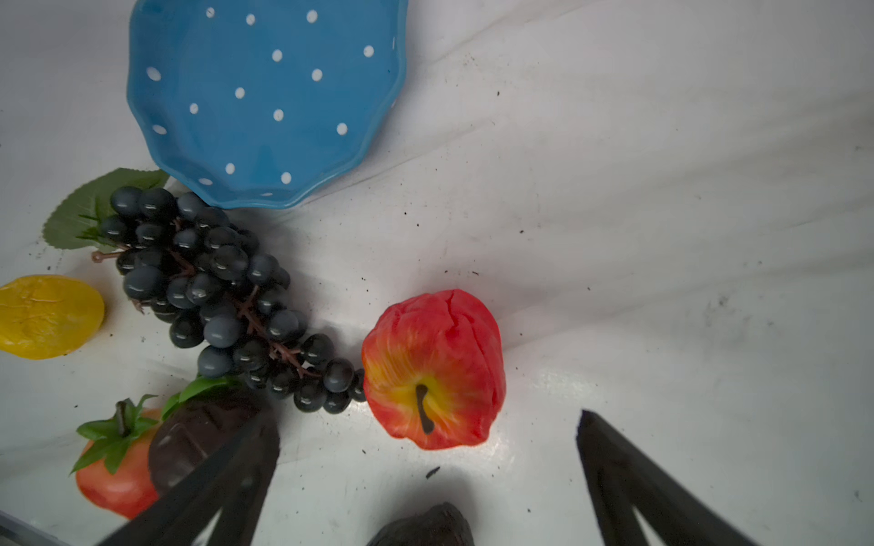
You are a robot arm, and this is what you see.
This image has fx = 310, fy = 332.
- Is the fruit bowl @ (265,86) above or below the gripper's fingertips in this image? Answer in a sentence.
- In the image, the fruit bowl @ (265,86) is above the gripper's fingertips.
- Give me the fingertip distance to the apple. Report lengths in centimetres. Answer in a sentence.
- The gap between the jaw tips and the apple is about 3.2 centimeters.
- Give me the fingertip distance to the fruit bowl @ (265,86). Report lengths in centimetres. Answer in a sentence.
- The gap between the jaw tips and the fruit bowl is about 22.4 centimeters.
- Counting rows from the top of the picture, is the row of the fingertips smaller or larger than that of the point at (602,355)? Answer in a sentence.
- The row number is larger for the fingertips.
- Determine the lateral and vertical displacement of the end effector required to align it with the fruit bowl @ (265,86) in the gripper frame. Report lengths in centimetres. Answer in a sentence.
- The alignment correction needed for the fruit bowl @ (265,86) in gripper coordinates is 11.1 centimeters left and 9.5 centimeters up.
